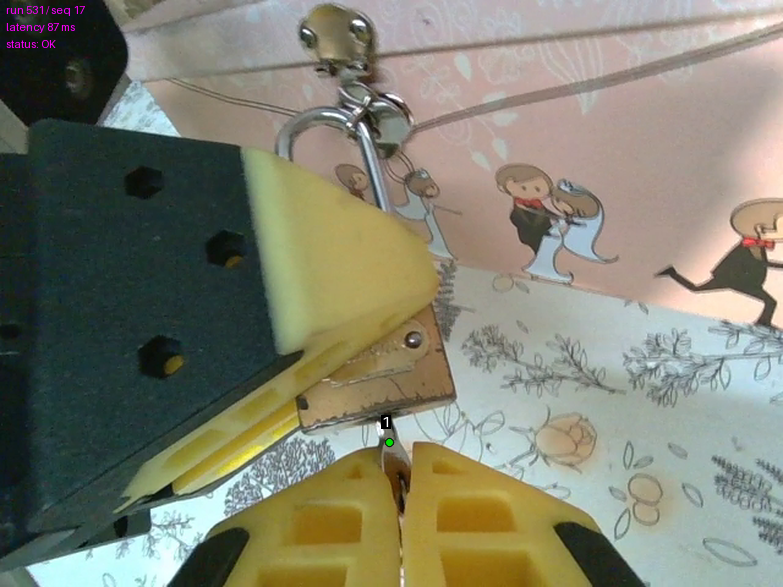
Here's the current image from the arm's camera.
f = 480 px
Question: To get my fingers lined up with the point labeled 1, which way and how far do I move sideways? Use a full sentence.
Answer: The left/right displacement of the point labeled 1 relative to the tool tip is 0.2 centimetres to the left.

